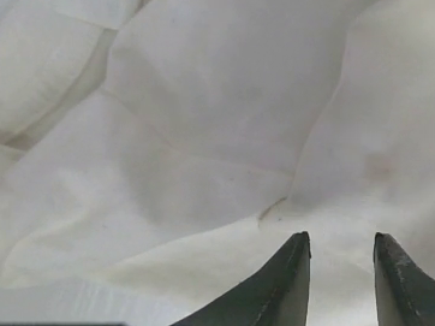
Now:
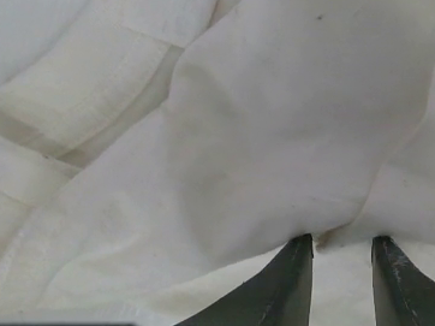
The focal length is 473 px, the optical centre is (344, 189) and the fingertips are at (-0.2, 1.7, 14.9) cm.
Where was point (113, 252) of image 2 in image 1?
[64, 227]
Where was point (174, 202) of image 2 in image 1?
[120, 176]
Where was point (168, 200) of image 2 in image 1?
[113, 176]
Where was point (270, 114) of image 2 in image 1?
[205, 89]
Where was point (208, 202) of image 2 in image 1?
[152, 176]
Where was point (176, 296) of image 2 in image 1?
[132, 269]
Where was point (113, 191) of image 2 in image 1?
[59, 171]
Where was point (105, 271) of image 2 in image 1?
[58, 246]
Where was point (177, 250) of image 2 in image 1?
[126, 221]
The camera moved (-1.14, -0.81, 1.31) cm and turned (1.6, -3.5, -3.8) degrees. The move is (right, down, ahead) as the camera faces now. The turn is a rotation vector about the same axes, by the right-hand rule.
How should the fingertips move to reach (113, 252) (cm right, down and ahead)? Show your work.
In image 1: (64, 227)
Lens distortion: small
Corrected for the turn = (64, 227) rotated by (-1.6, 3.5, 3.8) degrees = (99, 222)
Parallax in y = 222 - 252 = -30 px
Pixels from centre = 222 - 189 = 33 px
Depth = (focal length × move down - pixels from centre × move ahead) / parallax = (473 × (-0.81) - 33 × 1.31) / (-30) = (-383.13 - 43.23) / (-30) = -426.36 / (-30) = 14.2 cm
Right of the camera = (x - centre x) × depth / focal length = (113 - 344) × 14.2 / 473 = -6.9 cm
Down from the camera = (y - centre y) × depth / focal length = (252 - 189) × 14.2 / 473 = 1.9 cm
Offset = (right, down, depth) - fingertips = (-6.9, 1.9, 14.2) - (-0.2, 1.7, 14.9) = (-6.7, 0.2, -0.7) cm
Would the fingertips close on that exact spot? no
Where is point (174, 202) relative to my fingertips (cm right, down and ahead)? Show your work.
In image 1: (120, 176)
Lens distortion: small
Corrected for the turn = (120, 176) rotated by (-1.6, 3.5, 3.8) degrees = (155, 176)
Parallax in y = 176 - 202 = -26 px
Pixels from centre = 176 - 189 = -13 px
Depth = (focal length × move down - pixels from centre × move ahead) / parallax = (473 × (-0.81) - (-13) × 1.31) / (-26) = (-383.13 - (-17.03)) / (-26) = -366.1 / (-26) = 14.1 cm
Right of the camera = (x - centre x) × depth / focal length = (174 - 344) × 14.1 / 473 = -5.1 cm
Down from the camera = (y - centre y) × depth / focal length = (202 - 189) × 14.1 / 473 = 0.4 cm
Offset = (right, down, depth) - fingertips = (-5.1, 0.4, 14.1) - (-0.2, 1.7, 14.9) = (-4.9, -1.3, -0.8) cm
Would the fingertips close on that exact spot? maybe
